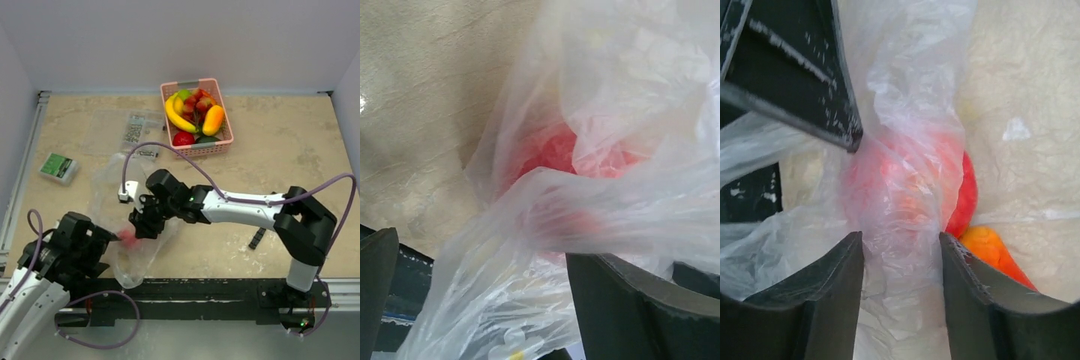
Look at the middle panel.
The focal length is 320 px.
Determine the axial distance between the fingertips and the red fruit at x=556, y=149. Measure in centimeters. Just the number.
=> 4.7
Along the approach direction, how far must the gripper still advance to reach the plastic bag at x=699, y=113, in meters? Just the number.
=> 0.070
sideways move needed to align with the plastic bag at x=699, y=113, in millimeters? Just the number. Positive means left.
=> -124
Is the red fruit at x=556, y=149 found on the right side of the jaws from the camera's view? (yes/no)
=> yes
